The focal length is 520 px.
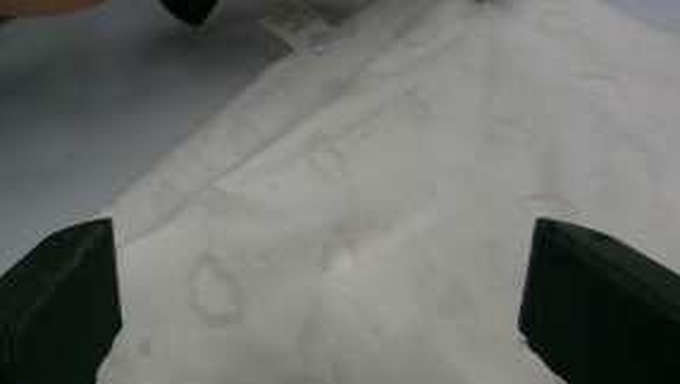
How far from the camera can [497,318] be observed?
16.0 centimetres

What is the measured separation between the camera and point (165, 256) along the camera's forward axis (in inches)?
6.48

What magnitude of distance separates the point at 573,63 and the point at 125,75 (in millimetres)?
191

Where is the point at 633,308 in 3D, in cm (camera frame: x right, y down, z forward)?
(4.1, 1.6, 7.7)

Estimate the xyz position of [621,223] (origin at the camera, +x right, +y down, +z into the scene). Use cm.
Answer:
(9.2, 1.1, 18.4)

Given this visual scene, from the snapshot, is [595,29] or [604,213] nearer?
[604,213]

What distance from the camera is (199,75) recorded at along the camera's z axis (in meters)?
0.219

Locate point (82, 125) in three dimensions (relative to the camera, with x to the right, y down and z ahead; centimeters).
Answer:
(-10.4, -2.7, 19.8)

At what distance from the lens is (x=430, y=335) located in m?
0.155

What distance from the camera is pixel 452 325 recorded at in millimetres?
158

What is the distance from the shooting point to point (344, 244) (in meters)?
0.171

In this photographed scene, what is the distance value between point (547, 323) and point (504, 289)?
0.074 metres

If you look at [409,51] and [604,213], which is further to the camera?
[409,51]

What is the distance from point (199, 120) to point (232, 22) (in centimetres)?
6.4

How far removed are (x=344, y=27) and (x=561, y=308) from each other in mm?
182

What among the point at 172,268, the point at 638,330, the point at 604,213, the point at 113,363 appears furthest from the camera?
the point at 604,213

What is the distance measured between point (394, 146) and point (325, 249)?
53mm

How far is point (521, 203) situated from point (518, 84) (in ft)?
0.203

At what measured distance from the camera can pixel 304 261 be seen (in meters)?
0.166

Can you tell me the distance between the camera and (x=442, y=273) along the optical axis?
0.168 m

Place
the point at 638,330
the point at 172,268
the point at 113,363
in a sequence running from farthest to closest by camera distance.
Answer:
the point at 172,268 → the point at 113,363 → the point at 638,330

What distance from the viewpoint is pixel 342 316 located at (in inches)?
6.15

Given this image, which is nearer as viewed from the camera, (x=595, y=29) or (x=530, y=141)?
(x=530, y=141)
